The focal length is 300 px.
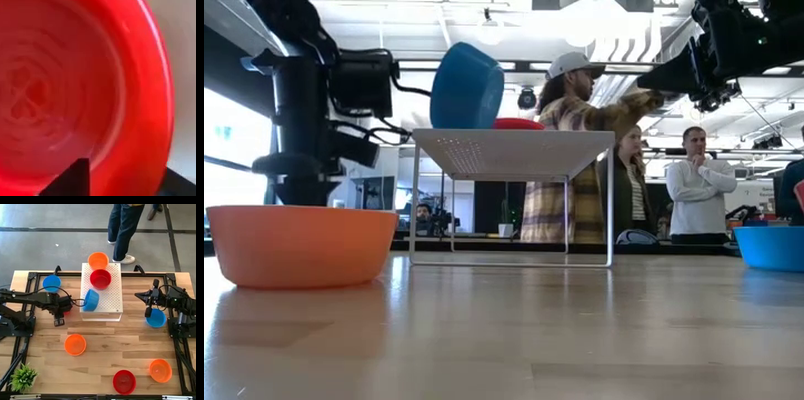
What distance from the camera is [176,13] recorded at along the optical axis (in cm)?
12.4

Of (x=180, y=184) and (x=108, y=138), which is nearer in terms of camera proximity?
(x=180, y=184)

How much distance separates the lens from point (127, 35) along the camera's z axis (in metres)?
0.103

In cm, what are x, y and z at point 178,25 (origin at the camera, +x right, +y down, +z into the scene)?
(3.2, -2.9, 12.5)

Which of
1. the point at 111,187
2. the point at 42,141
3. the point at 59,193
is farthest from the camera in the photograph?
the point at 42,141

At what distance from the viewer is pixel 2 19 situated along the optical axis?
12.6cm

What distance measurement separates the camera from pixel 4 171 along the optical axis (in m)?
0.133

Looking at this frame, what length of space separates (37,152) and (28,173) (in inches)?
0.41

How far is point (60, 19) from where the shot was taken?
0.402ft

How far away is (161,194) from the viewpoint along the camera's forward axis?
8.4 centimetres

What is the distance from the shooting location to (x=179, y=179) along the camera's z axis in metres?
0.087

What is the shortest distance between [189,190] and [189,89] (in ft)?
0.189

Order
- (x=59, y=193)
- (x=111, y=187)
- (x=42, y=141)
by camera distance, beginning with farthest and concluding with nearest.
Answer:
(x=42, y=141) > (x=111, y=187) > (x=59, y=193)

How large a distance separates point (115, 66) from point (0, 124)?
0.188 feet

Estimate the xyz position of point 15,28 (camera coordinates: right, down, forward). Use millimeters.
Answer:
(-34, -28, 126)

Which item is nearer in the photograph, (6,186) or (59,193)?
(59,193)

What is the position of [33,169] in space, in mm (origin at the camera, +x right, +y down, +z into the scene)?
(-29, 32, 133)

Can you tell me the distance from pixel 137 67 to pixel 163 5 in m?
0.035

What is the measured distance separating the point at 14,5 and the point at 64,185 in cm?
7.9

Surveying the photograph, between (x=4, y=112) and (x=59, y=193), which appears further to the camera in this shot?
(x=4, y=112)

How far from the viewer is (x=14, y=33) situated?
127 mm

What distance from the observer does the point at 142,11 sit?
7.7 centimetres

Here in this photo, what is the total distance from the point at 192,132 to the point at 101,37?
0.184 feet
